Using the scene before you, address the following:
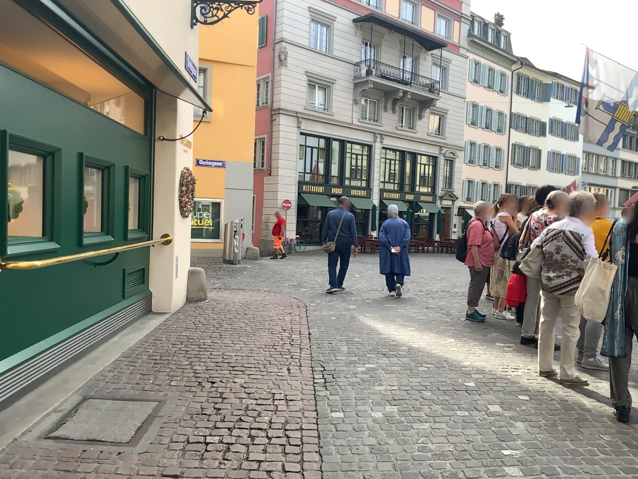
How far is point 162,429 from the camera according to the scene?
3.27 meters

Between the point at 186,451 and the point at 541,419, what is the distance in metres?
2.26

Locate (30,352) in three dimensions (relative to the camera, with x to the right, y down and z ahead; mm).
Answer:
(-1987, 783, 3717)

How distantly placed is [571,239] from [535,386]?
1195mm

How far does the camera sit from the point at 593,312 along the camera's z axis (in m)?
3.64

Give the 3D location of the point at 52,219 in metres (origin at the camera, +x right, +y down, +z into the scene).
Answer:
(-2.11, -0.16, 4.28)

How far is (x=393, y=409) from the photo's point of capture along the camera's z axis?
3695 mm

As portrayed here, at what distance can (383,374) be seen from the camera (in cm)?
447

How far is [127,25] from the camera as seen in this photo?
11.8ft

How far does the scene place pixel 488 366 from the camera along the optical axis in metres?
4.64

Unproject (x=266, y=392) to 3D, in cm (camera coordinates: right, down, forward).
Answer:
(-36, 114, 400)

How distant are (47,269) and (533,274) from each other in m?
3.98

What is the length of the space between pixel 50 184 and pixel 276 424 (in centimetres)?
263

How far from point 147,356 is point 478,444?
2.95 metres

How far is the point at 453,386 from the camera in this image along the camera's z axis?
4.14 m

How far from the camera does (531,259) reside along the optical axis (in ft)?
15.0

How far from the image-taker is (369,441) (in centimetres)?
319

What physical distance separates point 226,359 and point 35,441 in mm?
1937
